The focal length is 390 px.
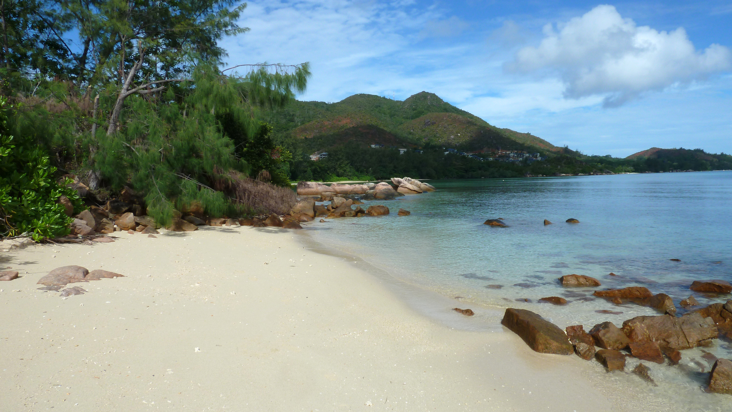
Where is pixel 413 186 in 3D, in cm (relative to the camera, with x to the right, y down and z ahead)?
(517, -212, 4256)

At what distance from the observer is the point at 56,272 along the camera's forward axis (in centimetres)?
531

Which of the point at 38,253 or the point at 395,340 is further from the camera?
the point at 38,253

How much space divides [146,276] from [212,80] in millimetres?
7236

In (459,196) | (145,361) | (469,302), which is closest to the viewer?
(145,361)

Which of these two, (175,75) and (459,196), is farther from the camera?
(459,196)

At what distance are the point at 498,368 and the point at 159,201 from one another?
9729 mm

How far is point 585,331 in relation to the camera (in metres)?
4.93

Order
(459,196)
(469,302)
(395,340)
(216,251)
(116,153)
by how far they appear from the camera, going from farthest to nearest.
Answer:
1. (459,196)
2. (116,153)
3. (216,251)
4. (469,302)
5. (395,340)

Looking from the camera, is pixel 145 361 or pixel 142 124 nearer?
pixel 145 361

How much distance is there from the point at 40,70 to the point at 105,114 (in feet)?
17.3

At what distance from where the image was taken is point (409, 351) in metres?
4.28

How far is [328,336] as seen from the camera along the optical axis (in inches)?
176

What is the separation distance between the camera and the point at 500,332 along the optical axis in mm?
4980

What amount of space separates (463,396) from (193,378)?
7.67ft

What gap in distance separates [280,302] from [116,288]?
85.3 inches

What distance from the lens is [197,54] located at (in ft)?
38.7

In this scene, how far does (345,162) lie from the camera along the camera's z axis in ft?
226

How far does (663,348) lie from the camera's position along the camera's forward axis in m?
4.64

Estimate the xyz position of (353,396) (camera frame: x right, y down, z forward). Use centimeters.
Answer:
(-10, 161, 330)

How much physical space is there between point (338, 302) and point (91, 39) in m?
13.3

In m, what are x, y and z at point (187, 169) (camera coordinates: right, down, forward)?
(-5.63, -1.16, 12.30)

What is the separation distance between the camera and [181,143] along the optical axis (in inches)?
446
